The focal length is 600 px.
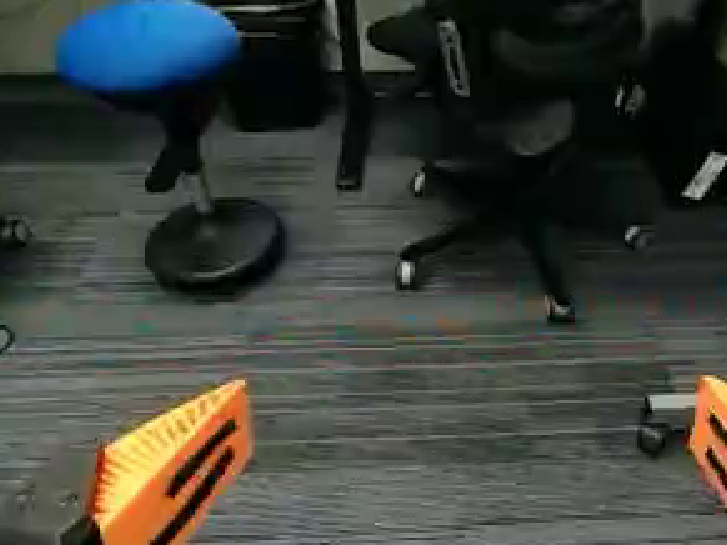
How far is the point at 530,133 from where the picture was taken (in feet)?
4.089

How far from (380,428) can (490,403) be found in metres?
0.219

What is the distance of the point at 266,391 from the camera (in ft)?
4.076

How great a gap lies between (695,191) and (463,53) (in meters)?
0.893

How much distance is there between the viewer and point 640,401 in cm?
111.5

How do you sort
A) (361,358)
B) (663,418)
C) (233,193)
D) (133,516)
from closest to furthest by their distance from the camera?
1. (133,516)
2. (663,418)
3. (361,358)
4. (233,193)

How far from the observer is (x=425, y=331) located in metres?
1.308

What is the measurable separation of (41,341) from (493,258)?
1.027 meters

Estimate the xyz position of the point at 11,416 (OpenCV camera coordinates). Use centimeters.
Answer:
(-66.4, 27.3, 126.1)

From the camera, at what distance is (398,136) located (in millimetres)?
1939

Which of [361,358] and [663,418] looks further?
[361,358]

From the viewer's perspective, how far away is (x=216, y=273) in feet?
4.617

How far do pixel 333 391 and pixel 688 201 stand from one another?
110.8 cm

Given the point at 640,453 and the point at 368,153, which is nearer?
the point at 640,453

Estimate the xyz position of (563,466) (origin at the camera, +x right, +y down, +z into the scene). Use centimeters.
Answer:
(36.1, 34.9, 103.7)

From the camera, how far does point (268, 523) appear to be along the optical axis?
1.035 m

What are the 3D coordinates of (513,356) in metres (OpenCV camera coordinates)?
(0.318, 0.175, 1.230)

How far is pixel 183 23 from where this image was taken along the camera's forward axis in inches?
45.19

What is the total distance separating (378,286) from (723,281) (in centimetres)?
83.5

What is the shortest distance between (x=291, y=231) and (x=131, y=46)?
63.7 cm

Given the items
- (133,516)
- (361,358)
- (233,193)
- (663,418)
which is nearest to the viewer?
(133,516)

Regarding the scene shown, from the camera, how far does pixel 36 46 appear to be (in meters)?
2.175

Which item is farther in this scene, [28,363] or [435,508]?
[28,363]
